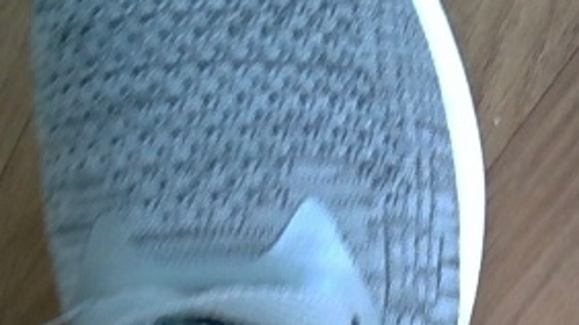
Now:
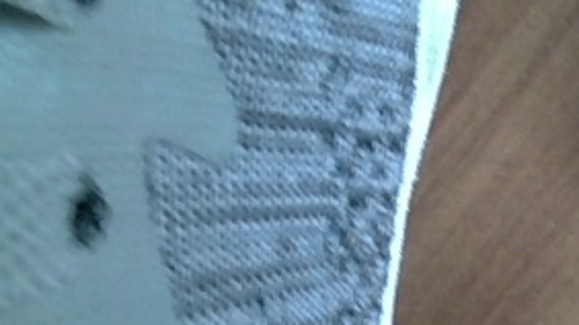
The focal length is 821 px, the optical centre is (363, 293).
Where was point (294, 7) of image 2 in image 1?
[413, 322]
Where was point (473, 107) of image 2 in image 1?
out of view
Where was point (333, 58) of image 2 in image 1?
out of view
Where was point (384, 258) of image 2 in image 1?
out of view
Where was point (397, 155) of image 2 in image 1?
out of view
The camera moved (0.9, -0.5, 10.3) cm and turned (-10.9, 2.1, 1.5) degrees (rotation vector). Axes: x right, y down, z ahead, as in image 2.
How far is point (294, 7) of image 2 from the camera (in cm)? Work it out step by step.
Match in image 1: (413, 322)
Lens distortion: small
Corrected for the turn = (413, 322) rotated by (10.9, -2.1, -1.5) degrees = (382, 164)
Shift in y = 164 - 7 = 157 px
Pixels from centre = 164 - 293 = -129 px
Depth = (focal length * move down - pixels from centre * move ahead) / shift = (821 * (-0.5) - (-129) * 10.3) / 157 = (-410.5 - (-1328.7)) / 157 = 918.2 / 157 = 5.8 cm
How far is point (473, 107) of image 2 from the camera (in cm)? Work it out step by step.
Match in image 1: out of view, so can't triangulate
Depth by eye: about 12.3 cm
